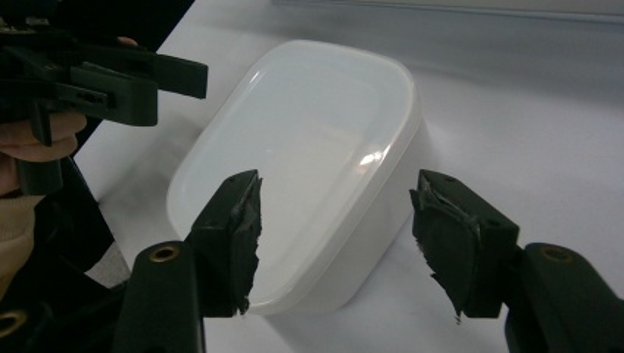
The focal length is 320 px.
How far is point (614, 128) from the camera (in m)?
0.14
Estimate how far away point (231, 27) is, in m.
0.36
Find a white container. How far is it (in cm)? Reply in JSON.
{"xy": [315, 122], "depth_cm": 14.7}
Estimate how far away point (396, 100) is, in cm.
12.7
